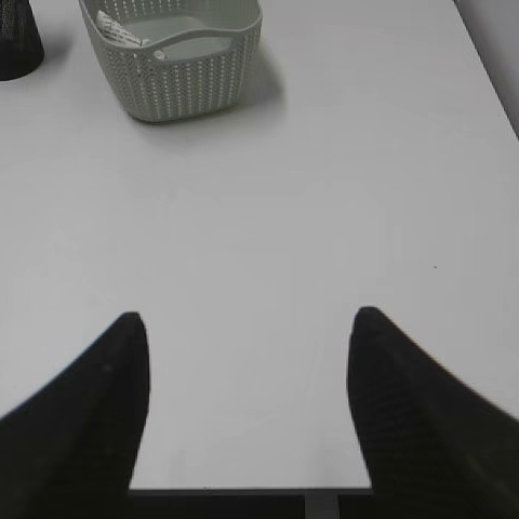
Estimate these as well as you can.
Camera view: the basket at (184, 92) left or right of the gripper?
The basket at (184, 92)? left.
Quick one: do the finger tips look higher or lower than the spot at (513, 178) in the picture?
In the picture, the finger tips appear lower than the spot at (513, 178).
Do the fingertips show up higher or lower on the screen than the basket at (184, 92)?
In the photo, the fingertips appear lower than the basket at (184, 92).
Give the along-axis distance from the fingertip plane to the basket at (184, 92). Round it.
0.38m from the fingertips.
